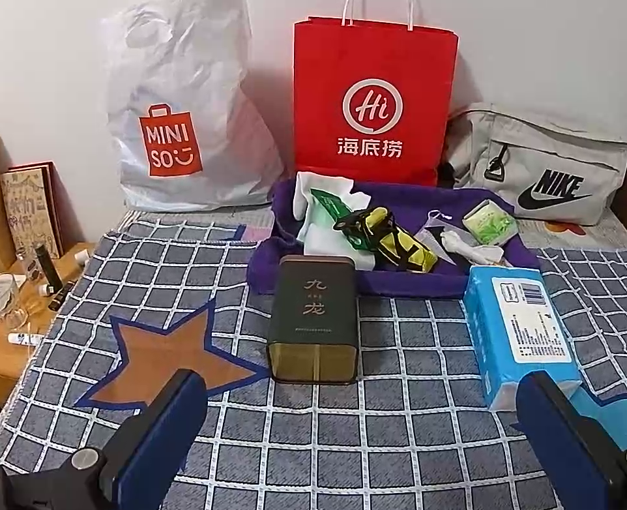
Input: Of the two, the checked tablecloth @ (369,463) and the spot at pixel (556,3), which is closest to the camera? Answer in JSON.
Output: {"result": "checked tablecloth @ (369,463)"}
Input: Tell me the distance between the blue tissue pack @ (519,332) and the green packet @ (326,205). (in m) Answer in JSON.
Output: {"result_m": 0.285}
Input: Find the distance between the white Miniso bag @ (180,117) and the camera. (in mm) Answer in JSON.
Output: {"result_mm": 474}
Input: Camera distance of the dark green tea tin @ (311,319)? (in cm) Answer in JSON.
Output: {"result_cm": 35.4}
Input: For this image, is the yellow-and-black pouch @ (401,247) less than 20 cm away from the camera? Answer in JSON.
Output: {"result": false}
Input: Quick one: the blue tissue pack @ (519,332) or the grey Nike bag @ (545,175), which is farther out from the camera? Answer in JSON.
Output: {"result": "grey Nike bag"}
